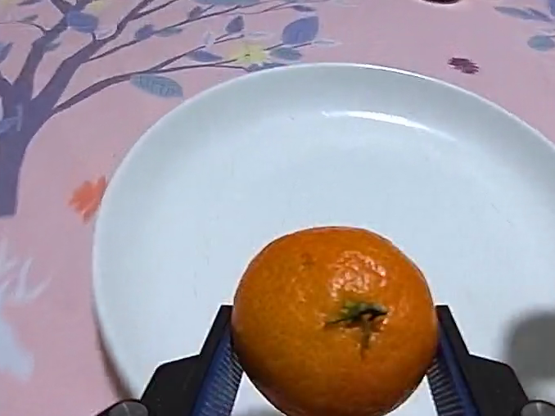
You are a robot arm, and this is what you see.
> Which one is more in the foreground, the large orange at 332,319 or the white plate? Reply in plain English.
The large orange is closest.
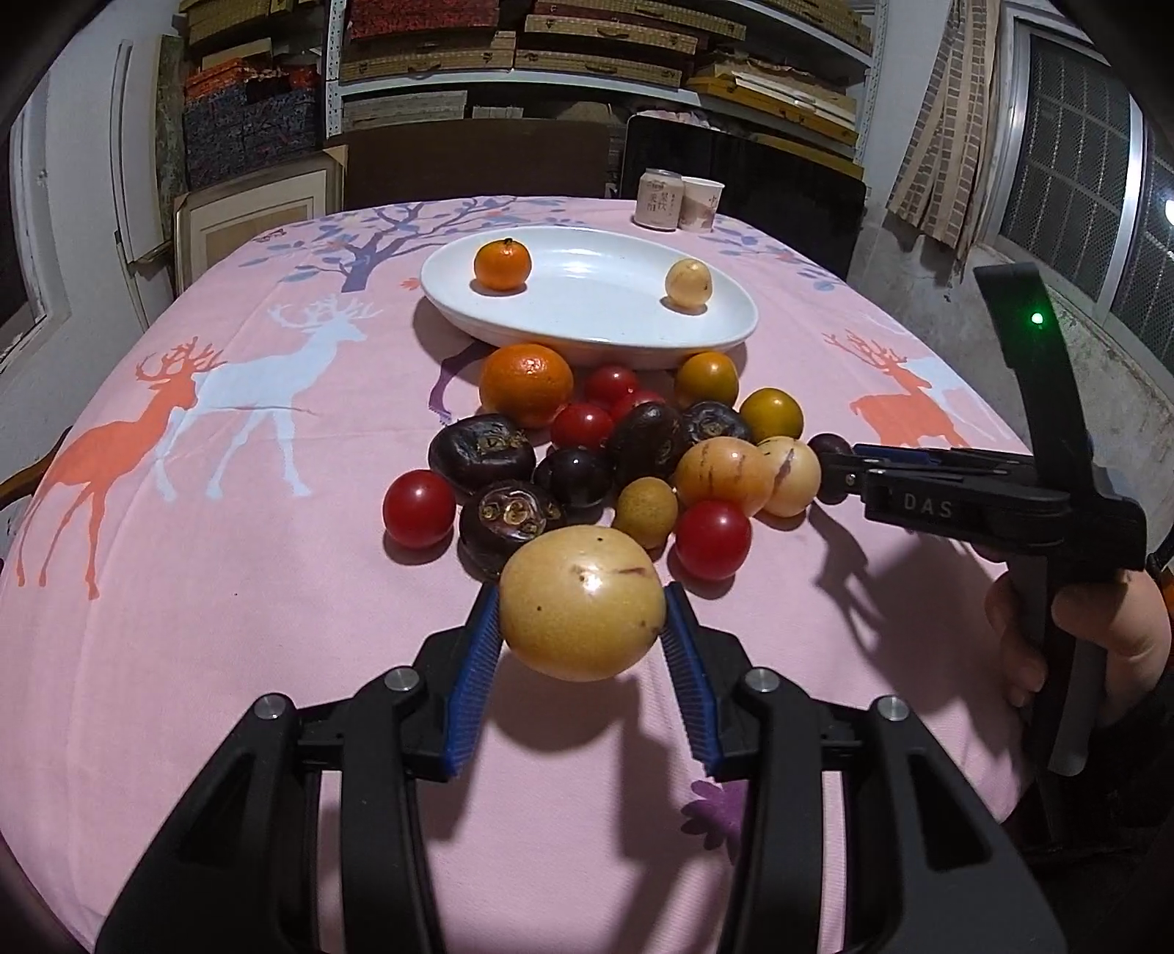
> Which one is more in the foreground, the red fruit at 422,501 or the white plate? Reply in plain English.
The red fruit is closest.
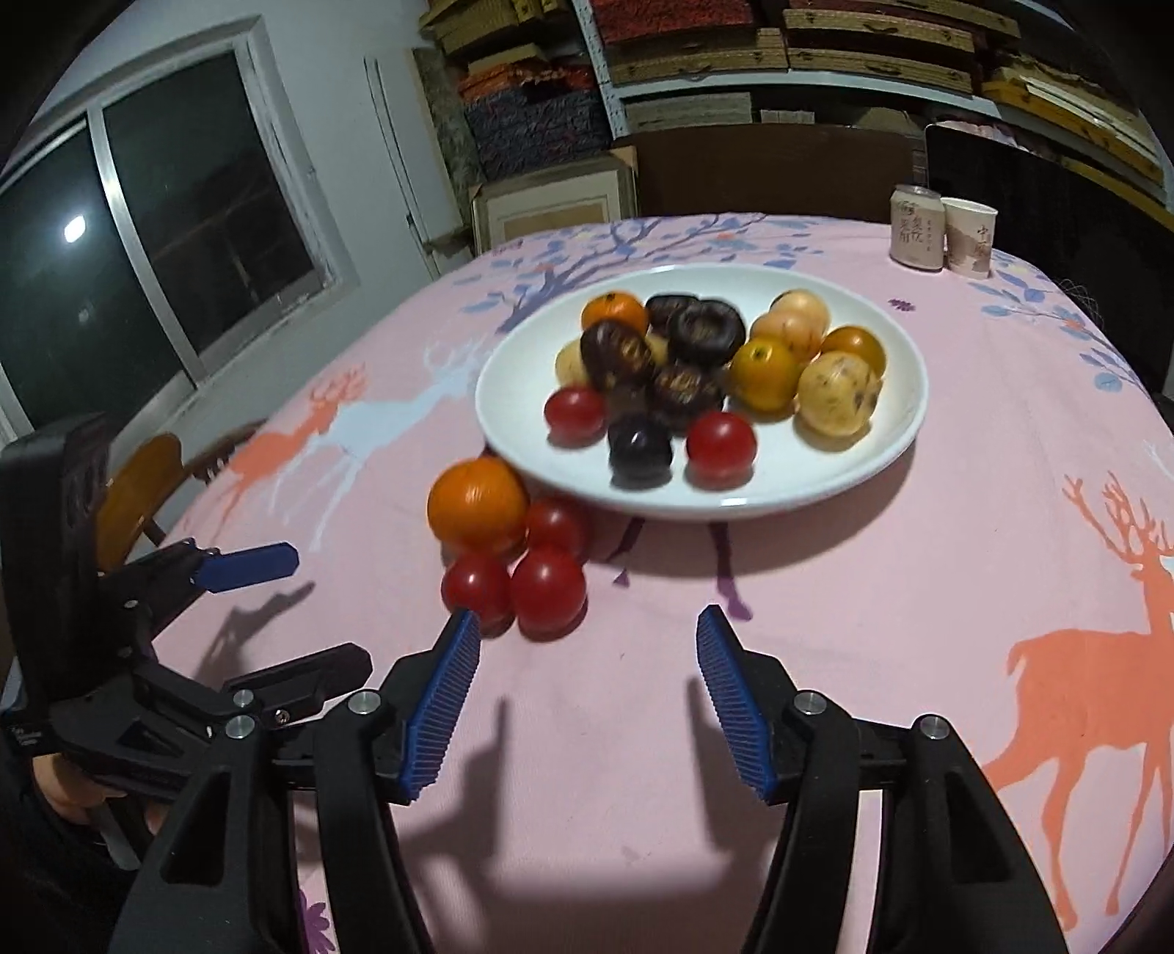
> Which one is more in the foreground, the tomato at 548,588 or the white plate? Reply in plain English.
The tomato is closest.
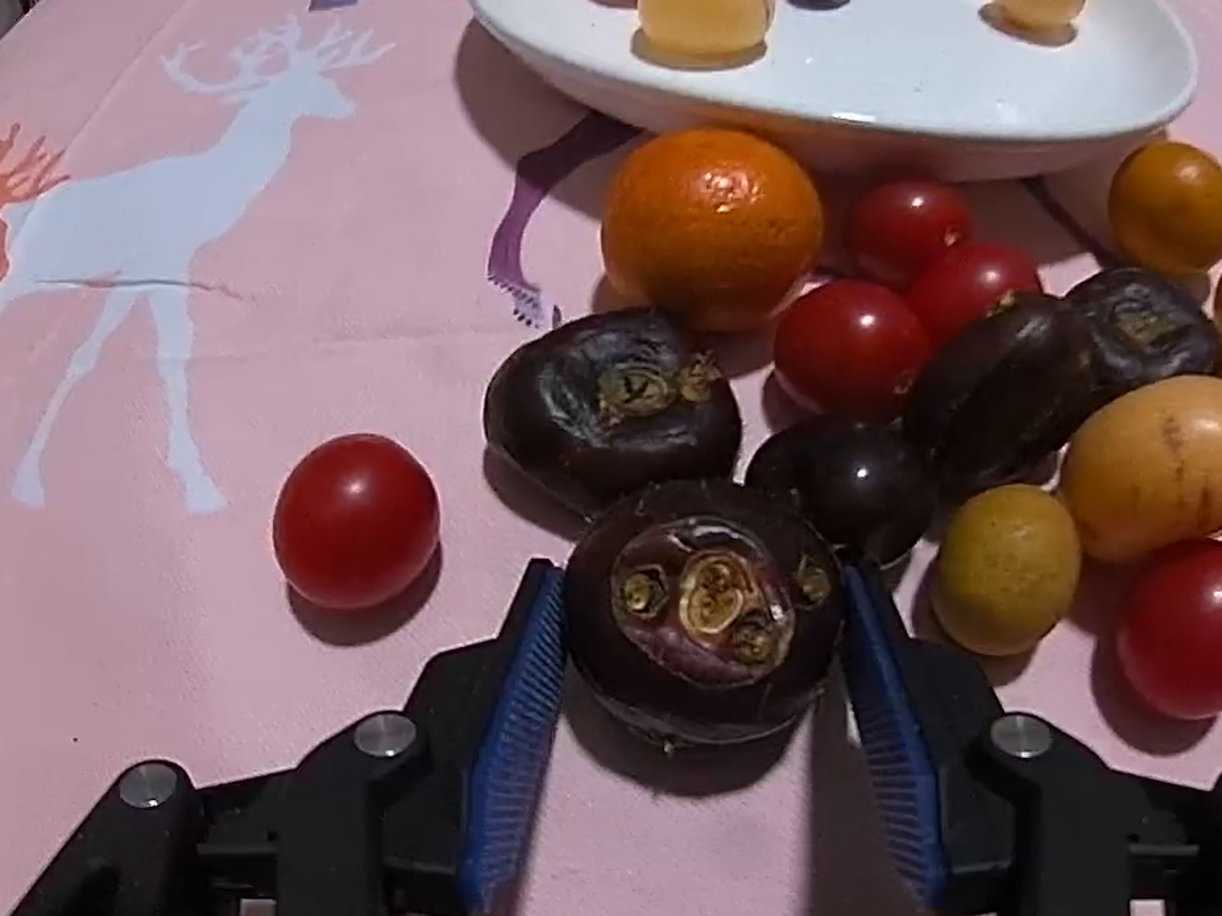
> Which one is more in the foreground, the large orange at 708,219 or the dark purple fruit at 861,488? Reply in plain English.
The dark purple fruit is closest.
